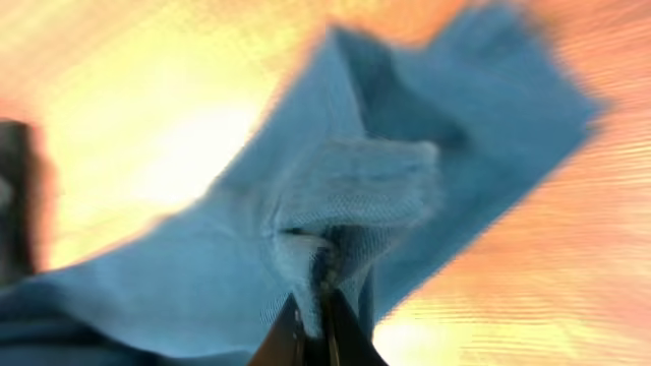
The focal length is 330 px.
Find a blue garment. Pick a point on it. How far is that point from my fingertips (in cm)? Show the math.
Where the fingertips would meet: pixel (321, 303), depth ≈ 9.5 cm
Blue garment: pixel (412, 136), depth ≈ 18.8 cm
Ahead = object depth − fingertip depth = 18.8 − 9.5 = 9.3 cm
Right of the fingertips ≈ 5.2 cm
Down from the fingertips ≈ -6.1 cm
Total distance = √(ahead² + right² + down²) = √(9.3² + 5.2² + (-6.1)²) = 12.3 cm
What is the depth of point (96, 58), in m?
0.340
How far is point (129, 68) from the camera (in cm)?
31.6
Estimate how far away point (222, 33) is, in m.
0.265
